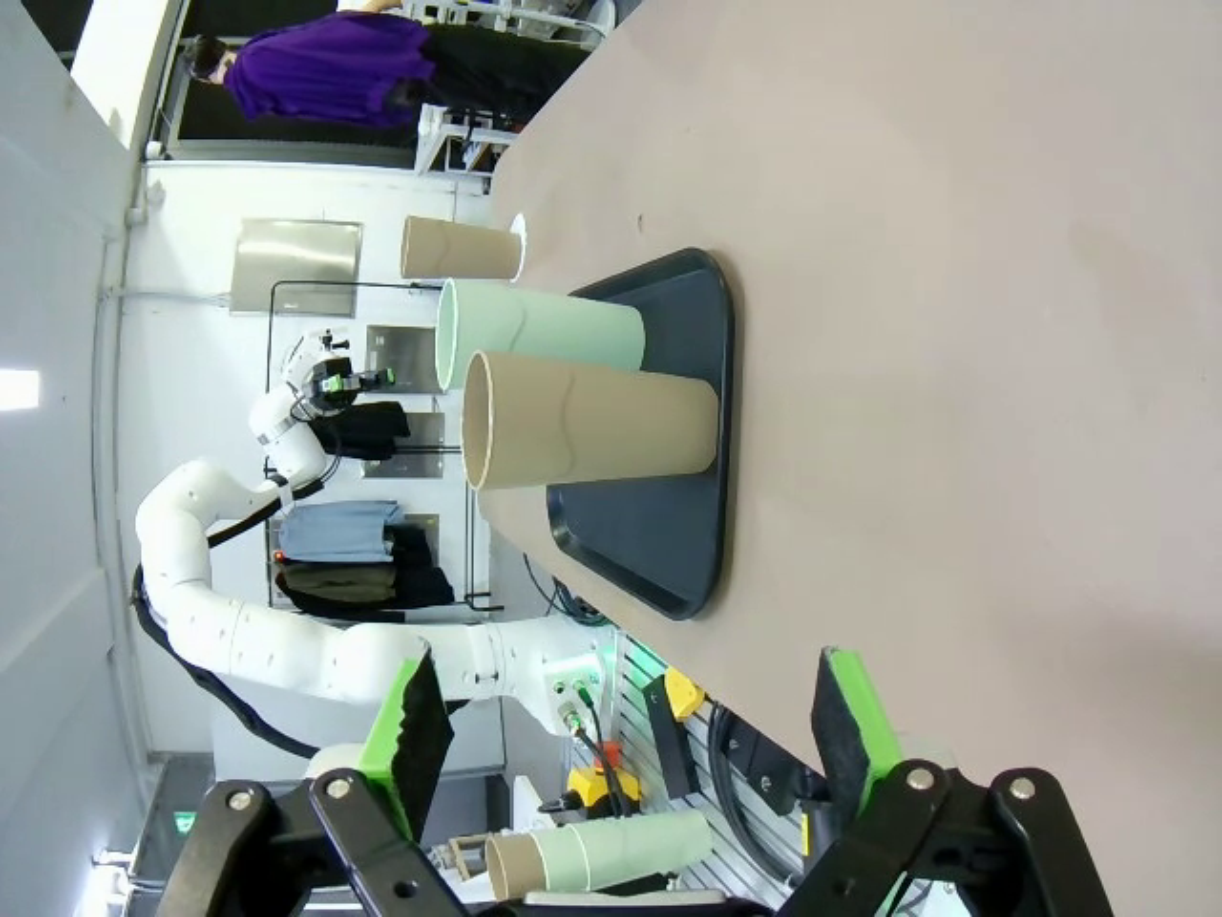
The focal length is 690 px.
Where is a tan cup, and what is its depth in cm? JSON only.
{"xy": [590, 430], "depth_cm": 40.8}
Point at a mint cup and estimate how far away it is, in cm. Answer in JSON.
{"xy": [545, 329], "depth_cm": 51.0}
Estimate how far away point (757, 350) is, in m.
0.419
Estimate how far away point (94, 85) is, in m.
2.746
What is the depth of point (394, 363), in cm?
405.4
